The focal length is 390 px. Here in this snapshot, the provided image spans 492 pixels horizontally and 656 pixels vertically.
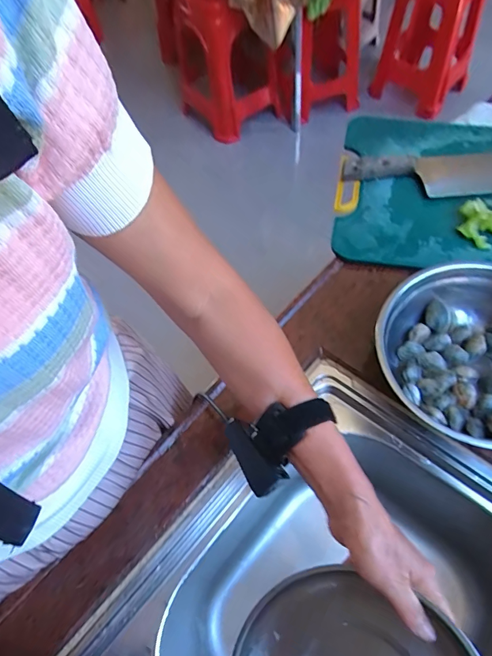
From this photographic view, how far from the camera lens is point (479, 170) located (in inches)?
25.11

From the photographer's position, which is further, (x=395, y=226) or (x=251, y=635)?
(x=395, y=226)

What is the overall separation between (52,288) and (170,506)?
0.276m

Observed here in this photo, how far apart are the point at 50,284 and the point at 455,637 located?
344 mm

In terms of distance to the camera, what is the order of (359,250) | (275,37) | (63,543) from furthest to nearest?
(275,37) → (359,250) → (63,543)

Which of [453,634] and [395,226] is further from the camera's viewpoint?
[395,226]

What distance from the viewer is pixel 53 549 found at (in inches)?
12.85

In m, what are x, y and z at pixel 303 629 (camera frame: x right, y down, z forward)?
(0.051, 0.273, 0.296)

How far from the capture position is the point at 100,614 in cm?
34.5

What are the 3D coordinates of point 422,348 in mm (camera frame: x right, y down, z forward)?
(213, 31, 456)

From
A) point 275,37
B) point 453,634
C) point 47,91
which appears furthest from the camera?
point 275,37

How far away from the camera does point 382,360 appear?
400 millimetres

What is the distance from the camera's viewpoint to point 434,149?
661mm

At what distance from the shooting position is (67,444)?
289 millimetres

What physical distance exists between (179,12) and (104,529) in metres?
2.377

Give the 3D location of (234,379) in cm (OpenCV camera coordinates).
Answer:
(-0.9, 4.7, 31.8)

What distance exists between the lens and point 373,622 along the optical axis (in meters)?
0.277

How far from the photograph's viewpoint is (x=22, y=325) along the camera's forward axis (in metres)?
0.210

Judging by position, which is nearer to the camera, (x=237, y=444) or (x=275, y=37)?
(x=237, y=444)

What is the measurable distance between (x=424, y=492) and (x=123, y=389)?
393mm

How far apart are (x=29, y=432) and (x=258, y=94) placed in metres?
2.453

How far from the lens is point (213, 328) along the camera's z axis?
30.6 centimetres

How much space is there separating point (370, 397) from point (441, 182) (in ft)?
1.170
